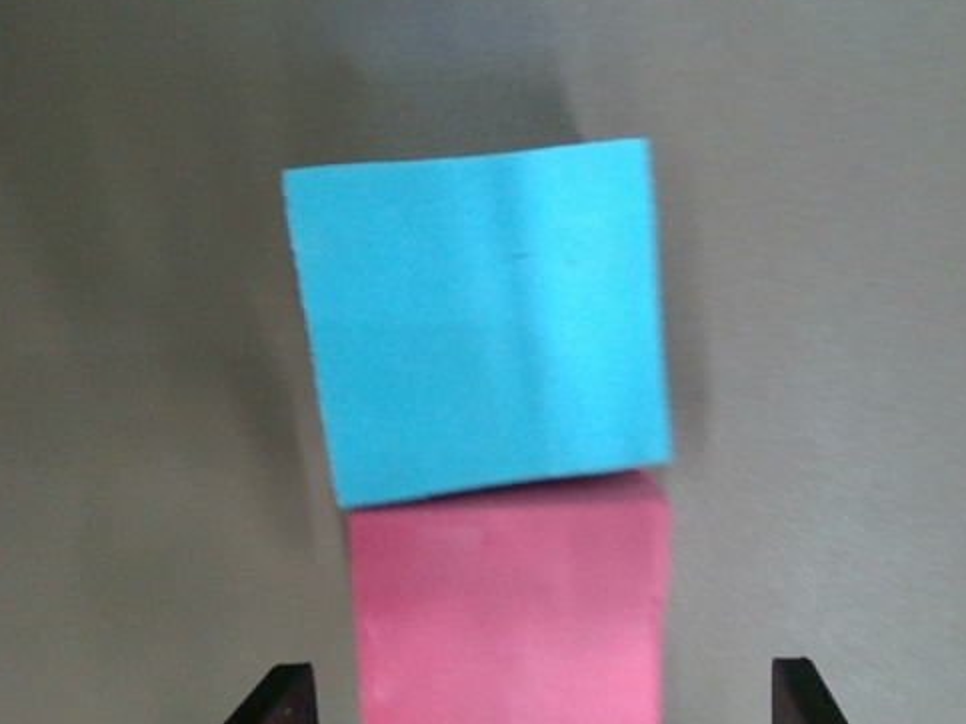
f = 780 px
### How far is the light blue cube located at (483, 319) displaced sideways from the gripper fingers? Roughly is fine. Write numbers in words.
Nine millimetres left.

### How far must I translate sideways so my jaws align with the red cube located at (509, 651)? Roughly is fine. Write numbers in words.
Six millimetres left.

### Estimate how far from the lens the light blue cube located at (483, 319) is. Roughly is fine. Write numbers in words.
One hundred thirty-four millimetres.

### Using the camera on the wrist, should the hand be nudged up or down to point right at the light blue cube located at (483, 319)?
Up.

